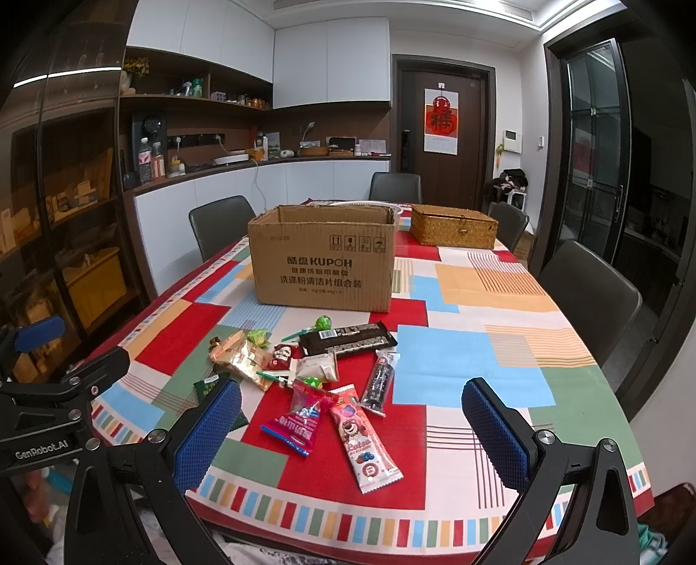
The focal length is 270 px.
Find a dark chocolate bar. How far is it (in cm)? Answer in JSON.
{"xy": [349, 340], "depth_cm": 36.3}
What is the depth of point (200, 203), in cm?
118.0
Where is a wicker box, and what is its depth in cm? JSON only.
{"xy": [433, 224], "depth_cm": 71.8}
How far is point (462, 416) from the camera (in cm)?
26.4
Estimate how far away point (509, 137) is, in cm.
182.5
